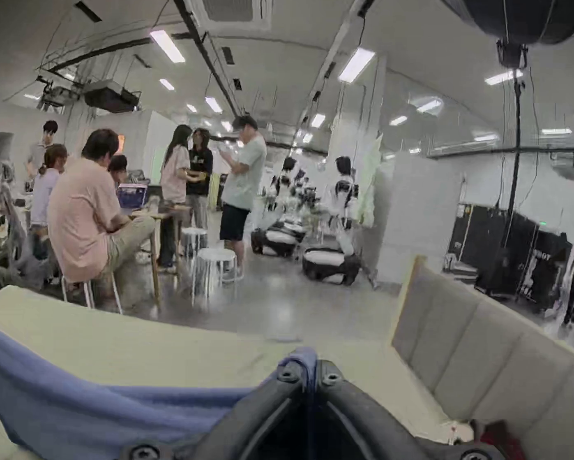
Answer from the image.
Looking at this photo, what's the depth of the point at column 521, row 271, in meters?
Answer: 2.455 m
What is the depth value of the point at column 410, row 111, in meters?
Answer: 5.595 m
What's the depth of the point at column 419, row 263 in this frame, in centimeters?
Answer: 73.6 cm
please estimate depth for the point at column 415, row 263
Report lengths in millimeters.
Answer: 750 mm
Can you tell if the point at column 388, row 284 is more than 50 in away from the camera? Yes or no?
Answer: yes
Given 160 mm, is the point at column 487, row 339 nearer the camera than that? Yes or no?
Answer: no
